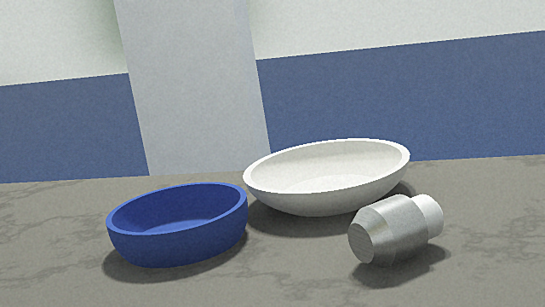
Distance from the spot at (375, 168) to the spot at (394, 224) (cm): 11.4 cm
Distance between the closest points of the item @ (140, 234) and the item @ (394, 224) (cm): 5.8 cm
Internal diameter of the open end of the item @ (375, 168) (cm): 7.6 cm
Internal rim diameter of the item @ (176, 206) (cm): 6.0 cm
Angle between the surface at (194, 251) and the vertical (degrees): 18 degrees
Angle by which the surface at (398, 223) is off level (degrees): 56 degrees
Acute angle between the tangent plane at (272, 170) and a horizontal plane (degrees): 56 degrees
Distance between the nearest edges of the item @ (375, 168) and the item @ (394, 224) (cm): 3.1 cm
